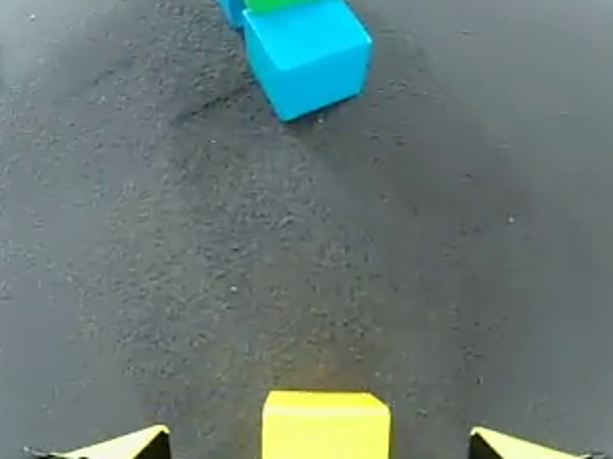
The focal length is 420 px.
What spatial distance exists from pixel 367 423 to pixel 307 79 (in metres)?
0.100

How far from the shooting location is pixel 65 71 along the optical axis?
15.3 cm

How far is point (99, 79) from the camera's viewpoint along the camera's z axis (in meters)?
0.151

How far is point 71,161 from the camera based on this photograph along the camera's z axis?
0.142 m

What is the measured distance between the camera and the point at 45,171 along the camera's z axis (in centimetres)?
14.1

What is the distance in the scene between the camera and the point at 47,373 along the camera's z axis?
0.403 feet

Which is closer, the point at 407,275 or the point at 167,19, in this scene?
the point at 407,275

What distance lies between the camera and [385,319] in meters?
0.130

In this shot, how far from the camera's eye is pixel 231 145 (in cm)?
14.4

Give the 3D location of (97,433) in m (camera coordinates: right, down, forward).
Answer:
(-0.072, 0.067, 0.119)

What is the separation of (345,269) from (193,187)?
2.28 inches

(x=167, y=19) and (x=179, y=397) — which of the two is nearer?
(x=179, y=397)

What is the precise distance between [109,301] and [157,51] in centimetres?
10.0

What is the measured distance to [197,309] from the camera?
0.426 ft

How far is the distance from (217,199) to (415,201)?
0.218 ft

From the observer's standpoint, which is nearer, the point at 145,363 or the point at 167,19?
the point at 145,363

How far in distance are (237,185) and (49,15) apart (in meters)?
0.143

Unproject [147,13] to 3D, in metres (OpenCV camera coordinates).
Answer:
(-0.070, -0.097, 0.160)

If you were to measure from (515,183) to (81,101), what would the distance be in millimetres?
171

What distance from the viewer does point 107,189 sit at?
0.139 metres

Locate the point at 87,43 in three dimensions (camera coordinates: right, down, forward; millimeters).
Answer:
(-96, -85, 156)
